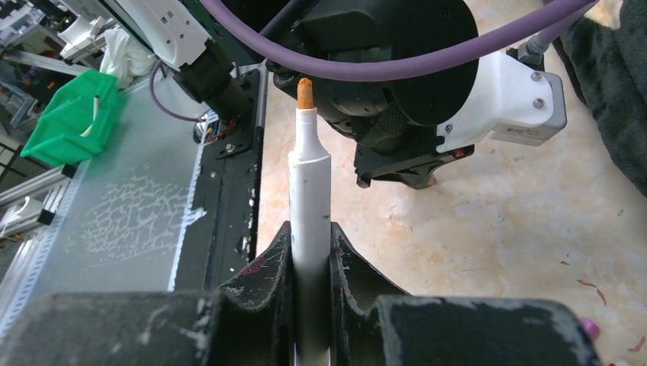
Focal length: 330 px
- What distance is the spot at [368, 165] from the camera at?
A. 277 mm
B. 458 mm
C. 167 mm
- A
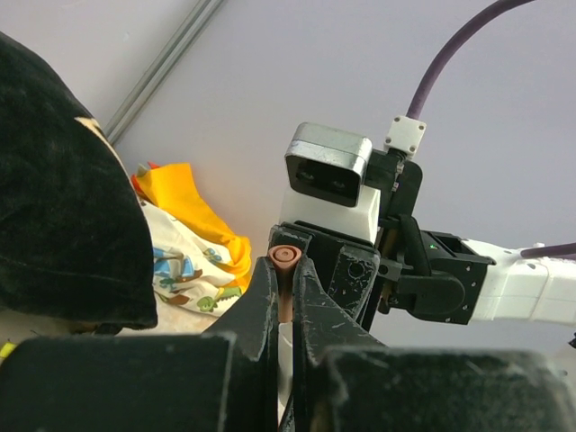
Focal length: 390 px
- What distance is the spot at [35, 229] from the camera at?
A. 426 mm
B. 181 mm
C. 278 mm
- C
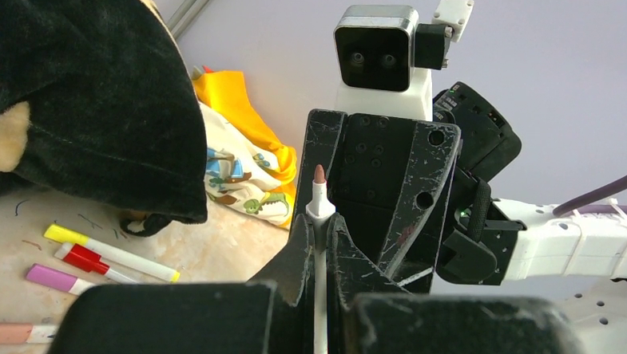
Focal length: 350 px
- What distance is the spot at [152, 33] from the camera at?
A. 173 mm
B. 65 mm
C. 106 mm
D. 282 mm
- D
